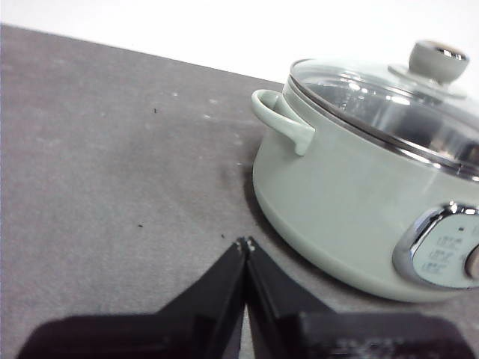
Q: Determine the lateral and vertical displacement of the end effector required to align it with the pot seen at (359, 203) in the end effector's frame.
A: 3.2 in right, 1.2 in down
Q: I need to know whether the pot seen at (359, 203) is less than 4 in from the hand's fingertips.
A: no
